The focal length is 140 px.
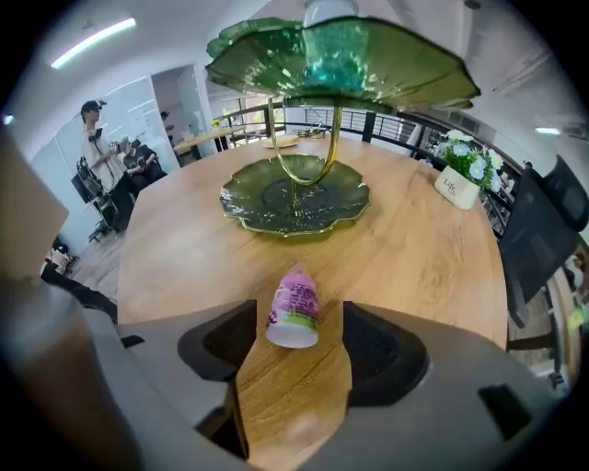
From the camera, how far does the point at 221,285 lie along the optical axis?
0.143 m

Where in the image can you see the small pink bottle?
(295, 299)

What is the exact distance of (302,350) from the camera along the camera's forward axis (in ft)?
0.331

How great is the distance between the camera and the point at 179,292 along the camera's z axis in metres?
0.134

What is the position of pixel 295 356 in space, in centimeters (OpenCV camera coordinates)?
(0.0, 10.3, 9.7)

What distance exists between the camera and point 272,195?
0.807 feet

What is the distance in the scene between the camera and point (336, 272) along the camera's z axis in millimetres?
150

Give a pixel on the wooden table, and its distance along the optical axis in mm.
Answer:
(415, 247), 165 mm

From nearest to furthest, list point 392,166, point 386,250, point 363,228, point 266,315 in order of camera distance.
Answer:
point 266,315 < point 386,250 < point 363,228 < point 392,166

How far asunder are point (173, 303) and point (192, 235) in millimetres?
112

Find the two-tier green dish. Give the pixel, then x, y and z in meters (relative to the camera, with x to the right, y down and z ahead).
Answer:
(242, 199), at (-0.087, -0.060, 0.217)

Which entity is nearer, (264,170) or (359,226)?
(359,226)

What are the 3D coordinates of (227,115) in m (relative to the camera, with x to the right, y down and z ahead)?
(-1.229, -2.182, 1.916)

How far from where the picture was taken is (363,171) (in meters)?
0.331

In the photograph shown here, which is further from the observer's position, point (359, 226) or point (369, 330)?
point (359, 226)

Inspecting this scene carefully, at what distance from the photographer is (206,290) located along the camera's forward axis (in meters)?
0.138

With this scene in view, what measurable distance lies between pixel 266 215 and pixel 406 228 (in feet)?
0.721

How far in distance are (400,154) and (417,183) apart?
0.343m

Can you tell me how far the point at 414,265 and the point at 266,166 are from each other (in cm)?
31.5

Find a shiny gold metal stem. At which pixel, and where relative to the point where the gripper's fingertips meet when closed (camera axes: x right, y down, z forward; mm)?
[332,144], offset (45, -145, 18)

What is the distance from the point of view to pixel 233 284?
0.472 ft
